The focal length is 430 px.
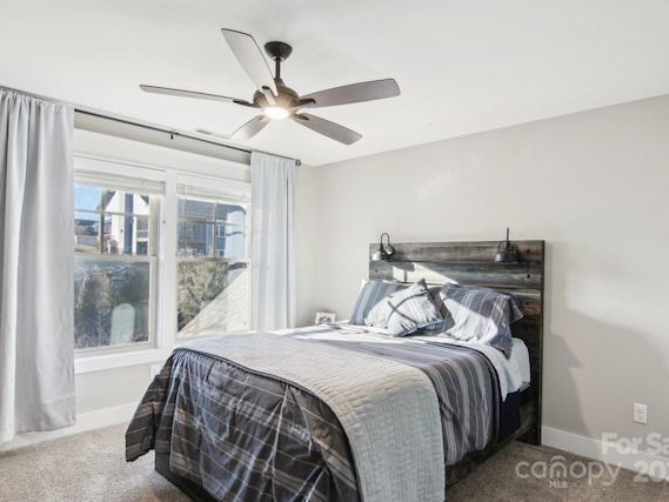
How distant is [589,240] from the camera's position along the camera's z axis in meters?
2.92

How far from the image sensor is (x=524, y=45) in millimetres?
2136

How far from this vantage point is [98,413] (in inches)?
131

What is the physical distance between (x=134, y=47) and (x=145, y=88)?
281mm

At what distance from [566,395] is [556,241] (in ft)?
3.63

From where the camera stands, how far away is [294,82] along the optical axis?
2649 mm

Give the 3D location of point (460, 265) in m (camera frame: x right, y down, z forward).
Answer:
(1.05, 0.12, 3.54)

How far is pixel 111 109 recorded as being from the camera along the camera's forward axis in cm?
325

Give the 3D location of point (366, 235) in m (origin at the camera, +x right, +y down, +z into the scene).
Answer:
(0.33, -0.16, 4.41)

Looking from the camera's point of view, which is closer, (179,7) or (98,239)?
(179,7)

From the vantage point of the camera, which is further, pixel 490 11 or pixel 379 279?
pixel 379 279

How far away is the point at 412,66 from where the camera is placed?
241 centimetres

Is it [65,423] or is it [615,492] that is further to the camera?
[65,423]

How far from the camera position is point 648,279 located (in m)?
2.68

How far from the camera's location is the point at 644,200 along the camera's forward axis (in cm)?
270

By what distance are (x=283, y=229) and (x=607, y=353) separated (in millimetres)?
3016

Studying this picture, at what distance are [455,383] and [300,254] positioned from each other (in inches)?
113

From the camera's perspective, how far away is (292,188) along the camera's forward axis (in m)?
4.57

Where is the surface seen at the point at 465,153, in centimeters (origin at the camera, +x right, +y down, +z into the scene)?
(112, -83, 361)

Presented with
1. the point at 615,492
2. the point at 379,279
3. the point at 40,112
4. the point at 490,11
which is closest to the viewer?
the point at 490,11

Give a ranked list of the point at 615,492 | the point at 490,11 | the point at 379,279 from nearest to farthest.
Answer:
the point at 490,11 < the point at 615,492 < the point at 379,279

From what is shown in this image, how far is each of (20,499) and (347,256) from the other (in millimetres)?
3168

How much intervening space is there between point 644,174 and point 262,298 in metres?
3.30
